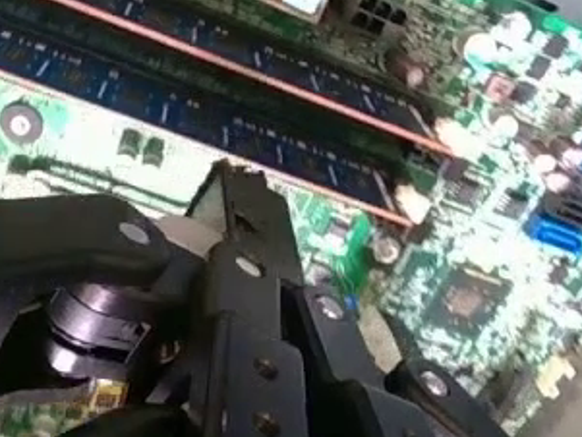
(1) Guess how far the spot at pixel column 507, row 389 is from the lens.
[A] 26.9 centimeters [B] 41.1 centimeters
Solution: [A]
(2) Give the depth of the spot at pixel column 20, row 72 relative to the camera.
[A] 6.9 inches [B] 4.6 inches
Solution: [A]
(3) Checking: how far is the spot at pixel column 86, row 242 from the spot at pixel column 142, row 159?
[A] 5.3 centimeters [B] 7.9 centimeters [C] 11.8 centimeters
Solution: [C]
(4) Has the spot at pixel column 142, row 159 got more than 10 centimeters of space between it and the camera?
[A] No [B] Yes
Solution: [B]
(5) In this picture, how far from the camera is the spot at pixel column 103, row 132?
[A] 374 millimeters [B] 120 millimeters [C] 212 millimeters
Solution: [C]
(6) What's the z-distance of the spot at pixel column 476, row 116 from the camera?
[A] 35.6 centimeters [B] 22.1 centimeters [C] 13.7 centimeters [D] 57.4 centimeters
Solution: [B]
